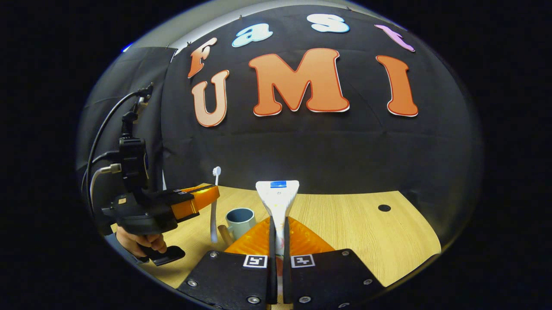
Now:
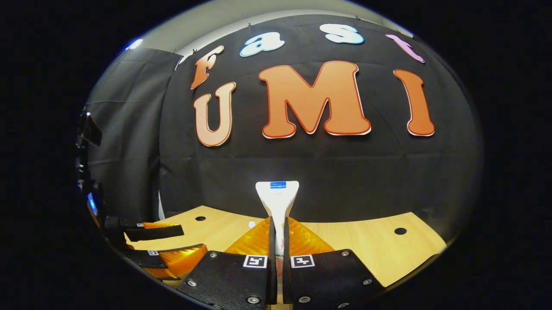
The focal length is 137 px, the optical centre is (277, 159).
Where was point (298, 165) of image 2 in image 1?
[285, 139]
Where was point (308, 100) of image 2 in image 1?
[292, 83]
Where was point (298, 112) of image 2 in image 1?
[283, 93]
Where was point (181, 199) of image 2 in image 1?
[183, 178]
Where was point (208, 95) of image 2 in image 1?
[205, 82]
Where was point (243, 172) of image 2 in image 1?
[238, 148]
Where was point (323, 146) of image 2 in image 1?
[306, 122]
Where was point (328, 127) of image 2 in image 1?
[310, 105]
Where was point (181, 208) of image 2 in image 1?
[183, 186]
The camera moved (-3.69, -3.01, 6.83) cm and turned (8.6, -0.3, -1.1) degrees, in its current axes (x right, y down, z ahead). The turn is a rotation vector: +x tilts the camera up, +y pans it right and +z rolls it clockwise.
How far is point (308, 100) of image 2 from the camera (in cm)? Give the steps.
In image 1: (292, 83)
Lens distortion: too large to triangulate
Estimated depth ≈ 38.8 cm
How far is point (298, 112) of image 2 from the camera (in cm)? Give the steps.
In image 1: (283, 93)
Lens distortion: too large to triangulate
Estimated depth ≈ 40.9 cm
